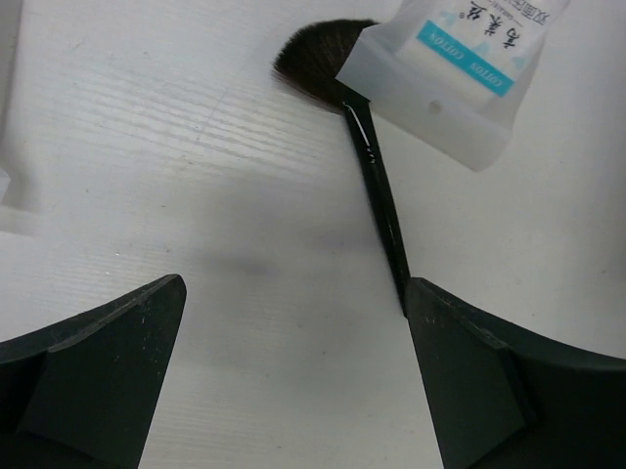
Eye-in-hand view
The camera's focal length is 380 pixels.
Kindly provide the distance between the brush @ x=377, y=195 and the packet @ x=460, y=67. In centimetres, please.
roughly 8.2 centimetres
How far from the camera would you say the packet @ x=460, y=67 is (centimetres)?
Somewhere near 20.5 centimetres.
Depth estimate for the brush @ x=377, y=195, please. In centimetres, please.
Close to 23.2 centimetres.
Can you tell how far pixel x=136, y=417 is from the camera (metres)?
Pixel x=136, y=417 sits about 0.111 metres away.
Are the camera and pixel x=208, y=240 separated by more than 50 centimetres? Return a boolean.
false
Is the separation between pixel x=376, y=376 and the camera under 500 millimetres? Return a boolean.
true
